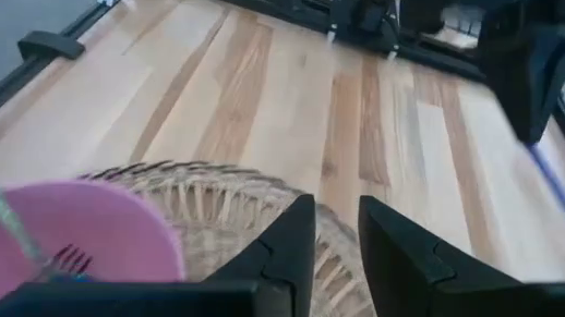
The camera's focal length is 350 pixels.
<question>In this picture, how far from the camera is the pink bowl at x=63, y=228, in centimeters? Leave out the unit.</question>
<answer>25.0</answer>
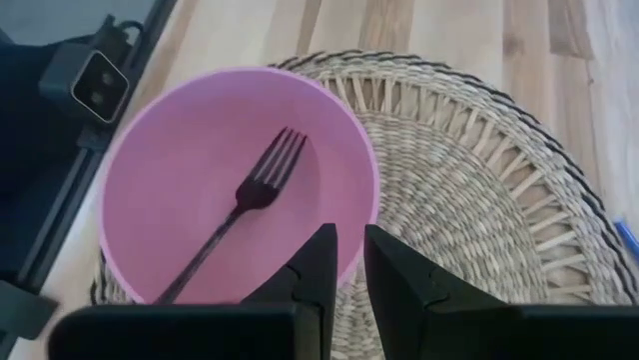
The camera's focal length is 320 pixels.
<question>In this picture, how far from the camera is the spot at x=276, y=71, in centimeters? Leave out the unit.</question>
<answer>19.5</answer>
